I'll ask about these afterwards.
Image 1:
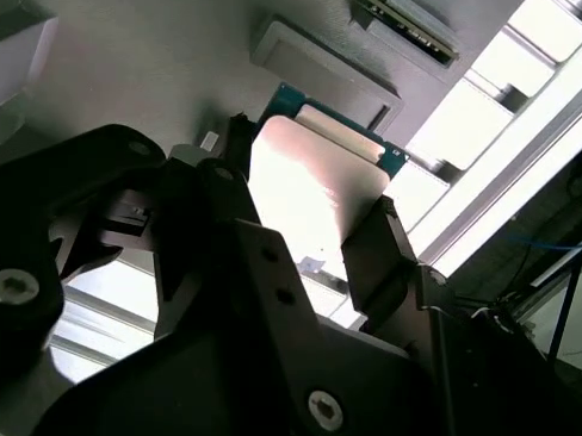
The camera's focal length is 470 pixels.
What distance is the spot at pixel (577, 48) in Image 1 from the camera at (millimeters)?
186 millimetres
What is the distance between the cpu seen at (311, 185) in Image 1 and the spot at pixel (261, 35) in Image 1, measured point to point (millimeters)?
62 millimetres
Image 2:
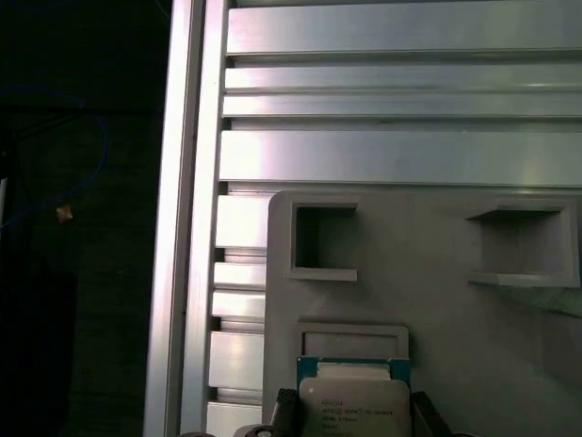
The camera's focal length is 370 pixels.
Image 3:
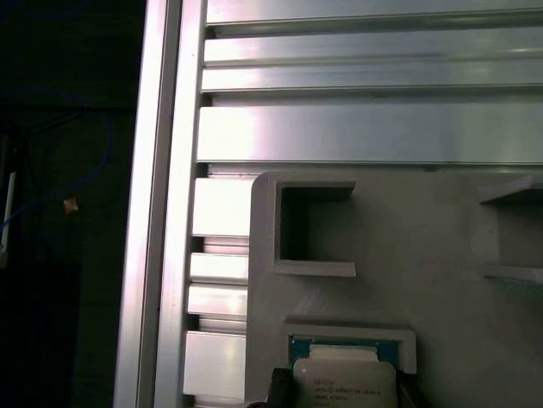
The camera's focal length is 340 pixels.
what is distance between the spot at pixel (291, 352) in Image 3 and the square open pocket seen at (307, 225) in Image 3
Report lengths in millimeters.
58 millimetres
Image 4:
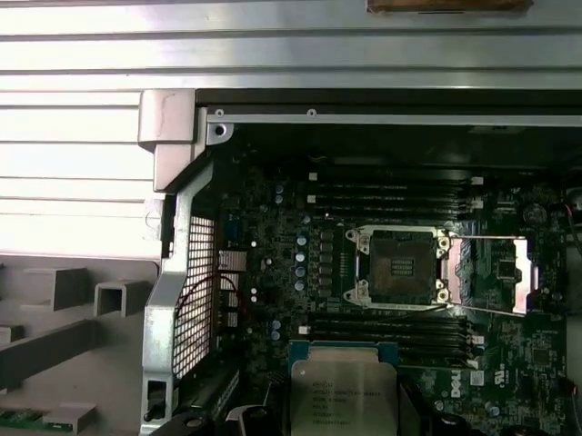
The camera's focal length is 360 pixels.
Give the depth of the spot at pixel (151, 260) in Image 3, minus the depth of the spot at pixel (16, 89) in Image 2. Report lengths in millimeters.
-946 millimetres
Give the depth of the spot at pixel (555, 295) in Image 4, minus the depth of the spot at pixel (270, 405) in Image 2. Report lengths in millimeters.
108 millimetres
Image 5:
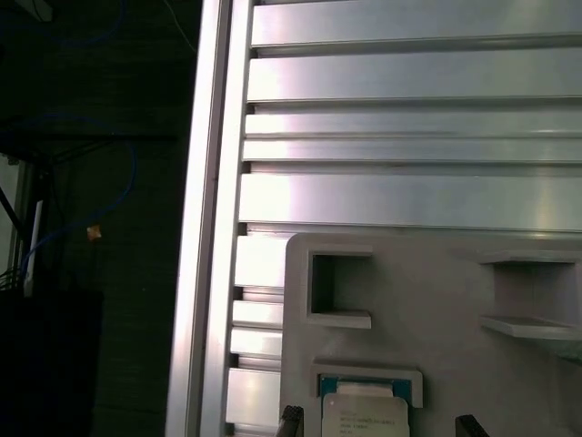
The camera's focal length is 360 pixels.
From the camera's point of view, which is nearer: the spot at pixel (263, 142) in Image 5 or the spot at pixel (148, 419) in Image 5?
the spot at pixel (263, 142) in Image 5
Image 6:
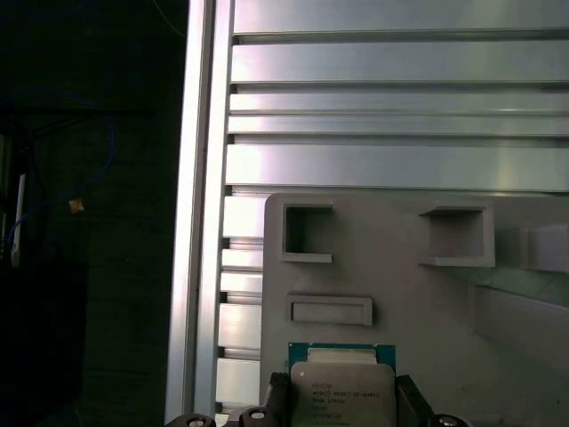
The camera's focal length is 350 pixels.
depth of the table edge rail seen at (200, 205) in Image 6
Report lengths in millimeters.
267 millimetres
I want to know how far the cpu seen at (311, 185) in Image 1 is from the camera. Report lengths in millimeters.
145 millimetres
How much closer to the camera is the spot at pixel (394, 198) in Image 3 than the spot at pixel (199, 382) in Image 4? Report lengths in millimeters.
97 millimetres
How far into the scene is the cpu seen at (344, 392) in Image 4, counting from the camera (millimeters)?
135 millimetres
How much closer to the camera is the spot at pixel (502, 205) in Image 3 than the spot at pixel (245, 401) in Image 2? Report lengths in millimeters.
54 millimetres
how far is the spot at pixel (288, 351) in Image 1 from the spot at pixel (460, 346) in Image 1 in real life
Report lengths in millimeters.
42 millimetres
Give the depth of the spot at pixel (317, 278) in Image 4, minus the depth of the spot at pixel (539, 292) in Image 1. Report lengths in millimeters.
-819 millimetres
